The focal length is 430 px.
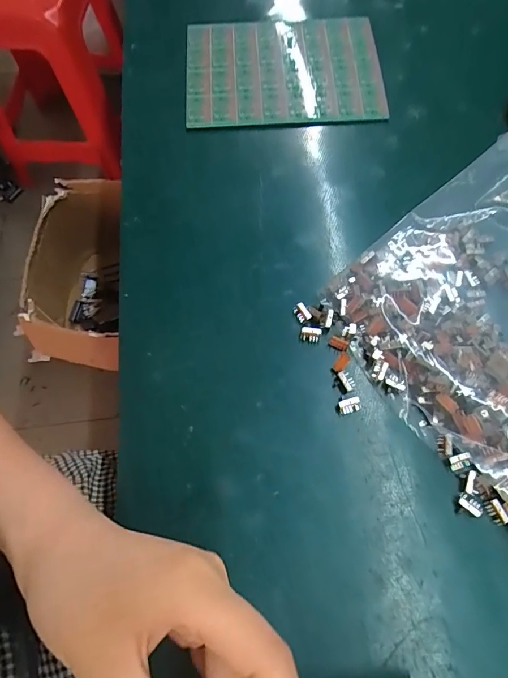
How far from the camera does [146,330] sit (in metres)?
0.29

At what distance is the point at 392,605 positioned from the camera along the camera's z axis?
22.9 cm

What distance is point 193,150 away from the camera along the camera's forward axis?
1.157ft

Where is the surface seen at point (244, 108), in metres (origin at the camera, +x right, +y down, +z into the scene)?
(-0.008, -0.194, 0.359)

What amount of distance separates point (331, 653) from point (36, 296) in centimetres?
95.0

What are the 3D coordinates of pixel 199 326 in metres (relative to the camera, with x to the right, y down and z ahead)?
(-0.037, -0.008, 0.296)

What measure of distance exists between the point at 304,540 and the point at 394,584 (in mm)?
53

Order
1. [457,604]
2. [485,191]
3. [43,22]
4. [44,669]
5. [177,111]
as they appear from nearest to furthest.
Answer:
[457,604] < [44,669] < [485,191] < [177,111] < [43,22]

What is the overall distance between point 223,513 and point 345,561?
0.239ft

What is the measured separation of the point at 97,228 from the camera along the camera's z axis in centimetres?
100.8

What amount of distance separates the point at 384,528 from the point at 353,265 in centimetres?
16.7

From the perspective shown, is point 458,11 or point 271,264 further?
point 458,11

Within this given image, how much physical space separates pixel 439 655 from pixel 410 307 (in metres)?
0.19

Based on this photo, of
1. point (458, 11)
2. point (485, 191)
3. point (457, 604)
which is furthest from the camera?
point (458, 11)

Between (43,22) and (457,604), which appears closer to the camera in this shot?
(457,604)

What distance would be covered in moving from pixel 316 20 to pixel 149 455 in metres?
0.41

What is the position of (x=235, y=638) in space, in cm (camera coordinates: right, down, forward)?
(-0.6, 10.4, 14.7)

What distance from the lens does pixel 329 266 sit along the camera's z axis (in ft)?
0.98

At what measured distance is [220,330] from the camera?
0.969ft

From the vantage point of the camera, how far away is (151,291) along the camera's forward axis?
0.30 m

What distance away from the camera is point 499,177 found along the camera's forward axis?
30.9cm

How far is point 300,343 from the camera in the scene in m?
0.29

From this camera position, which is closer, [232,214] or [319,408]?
[319,408]
